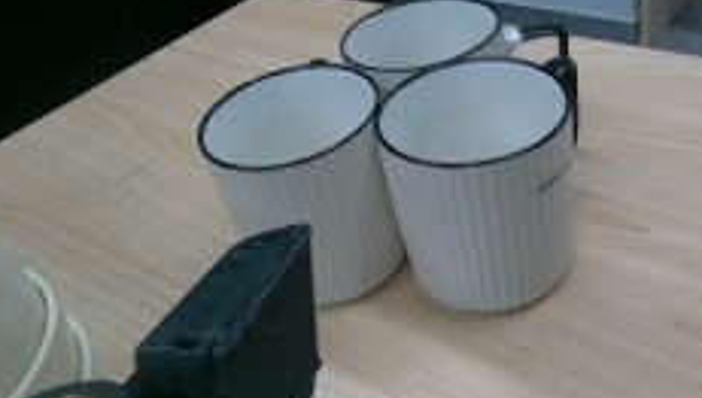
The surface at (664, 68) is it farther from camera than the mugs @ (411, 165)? yep
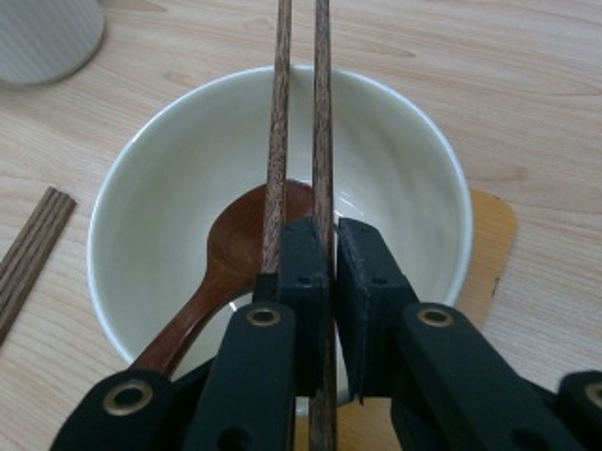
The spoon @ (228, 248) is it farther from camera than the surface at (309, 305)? yep
